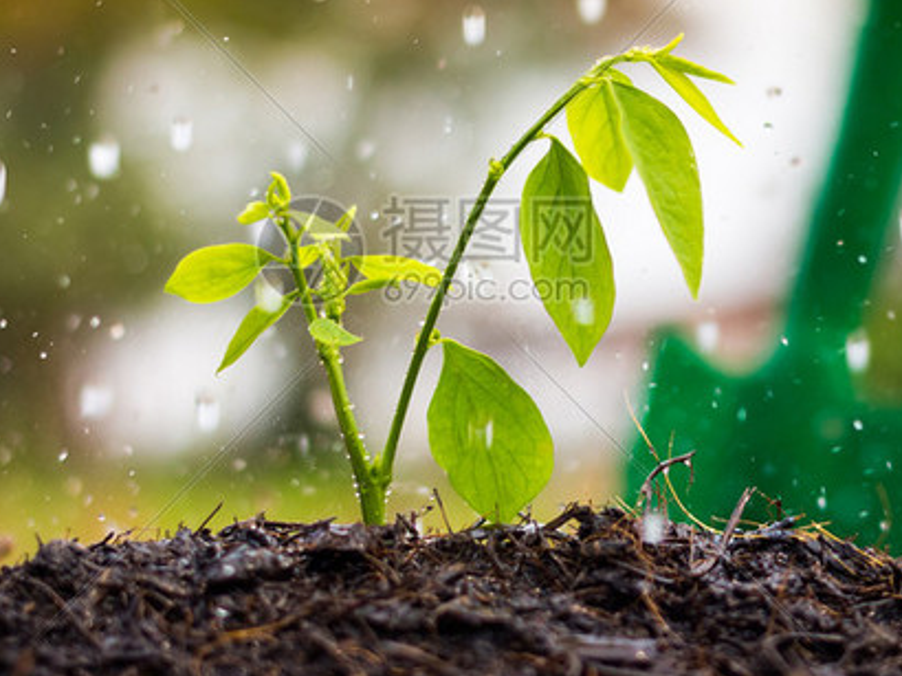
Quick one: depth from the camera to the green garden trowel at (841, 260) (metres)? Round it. Approximately 0.36 m.
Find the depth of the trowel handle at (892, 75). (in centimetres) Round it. Maybe 36 cm.
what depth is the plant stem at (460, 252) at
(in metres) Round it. Estimated at 0.28 m.
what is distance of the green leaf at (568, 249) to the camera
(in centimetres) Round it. It's 29 cm away.
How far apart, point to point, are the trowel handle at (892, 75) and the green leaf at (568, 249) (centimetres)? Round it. Just about 11 cm.
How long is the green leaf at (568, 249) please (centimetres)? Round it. It's about 4 cm long.
